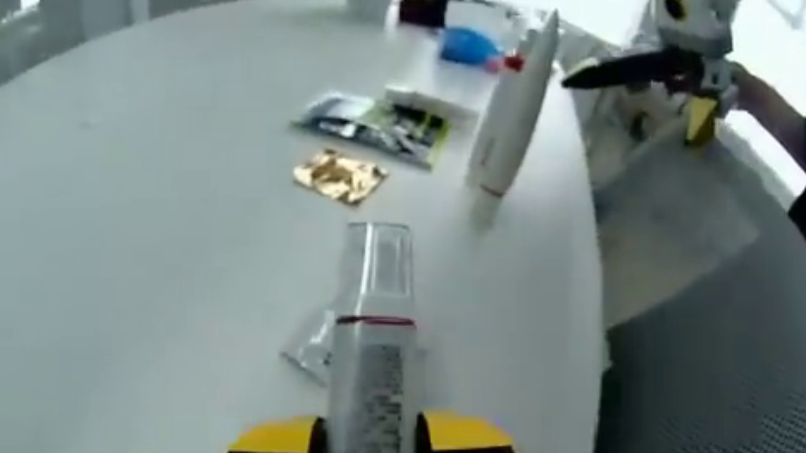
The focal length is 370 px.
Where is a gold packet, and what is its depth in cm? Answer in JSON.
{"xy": [345, 179], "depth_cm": 30.5}
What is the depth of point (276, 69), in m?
0.481
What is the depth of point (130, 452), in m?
0.137
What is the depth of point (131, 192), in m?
0.262
